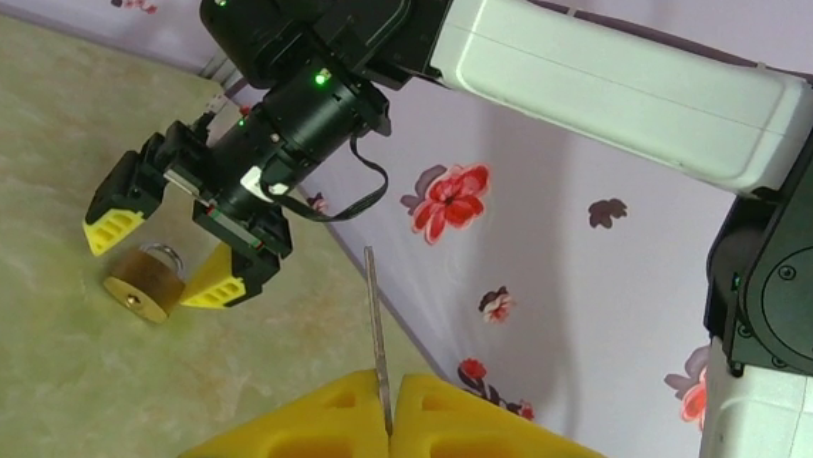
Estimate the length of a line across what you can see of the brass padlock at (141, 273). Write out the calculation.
Actual span ~ 4.8 cm
Endpoints: (120, 259), (178, 298)
Span in pixels = sqrt((178 - 120)**2 + (298 - 259)**2) = 70 px
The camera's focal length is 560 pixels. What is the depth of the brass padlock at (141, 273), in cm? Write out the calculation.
Depth = focal length * actual span / span in pixels = 560 * 4.8 / 70 = 38.4 cm
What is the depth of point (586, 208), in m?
0.634
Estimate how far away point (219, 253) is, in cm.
41.0
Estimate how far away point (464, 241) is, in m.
0.685
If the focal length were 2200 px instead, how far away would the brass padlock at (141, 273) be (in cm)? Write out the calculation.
Depth = focal length * actual span / span in pixels = 2200 * 4.8 / 70 = 150.9 cm
